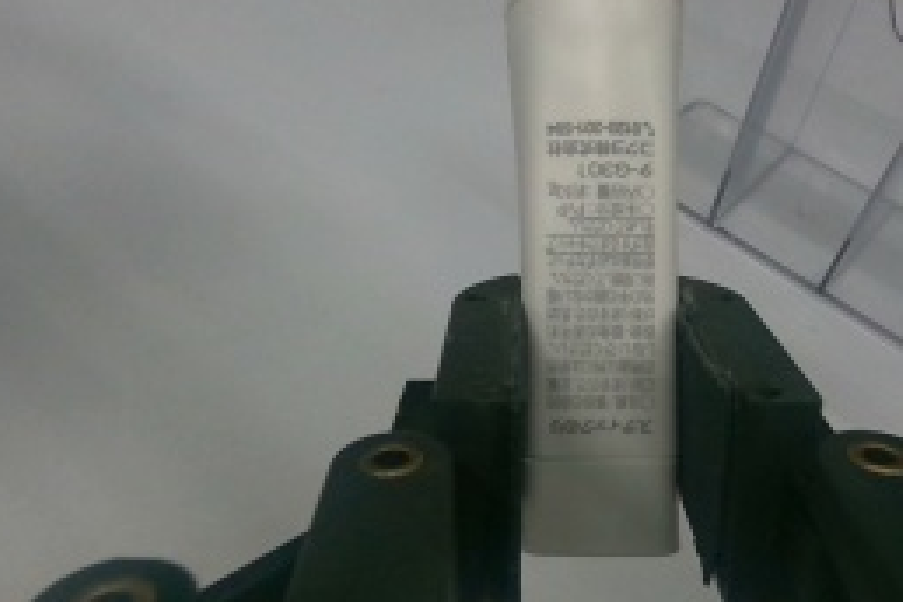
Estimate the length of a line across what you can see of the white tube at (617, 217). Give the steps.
Real size ≈ 1.6 cm
Edge pixels: (523, 217), (673, 217)
Apparent size = 673 − 523 = 150 px
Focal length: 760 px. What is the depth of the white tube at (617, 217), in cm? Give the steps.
Depth = focal length × real size ÷ apparent size = 760 × 1.6 ÷ 150 = 8.1 cm
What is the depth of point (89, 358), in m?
0.208
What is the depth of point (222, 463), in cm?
19.1
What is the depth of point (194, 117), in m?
0.273
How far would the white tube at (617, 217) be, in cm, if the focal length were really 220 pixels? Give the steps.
Depth = focal length × real size ÷ apparent size = 220 × 1.6 ÷ 150 = 2.3 cm
